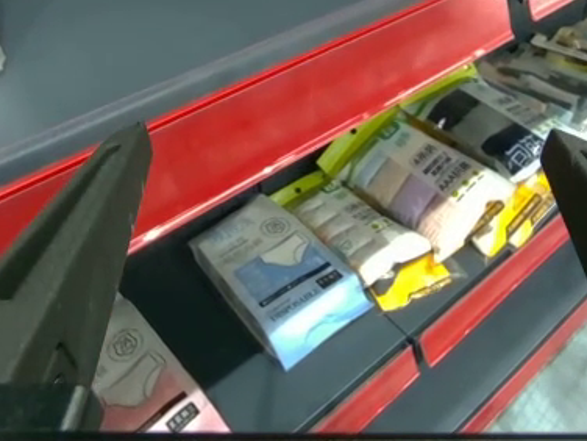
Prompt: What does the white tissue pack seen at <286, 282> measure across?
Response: 12.6 centimeters

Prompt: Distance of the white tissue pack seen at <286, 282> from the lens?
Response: 57.0 centimeters

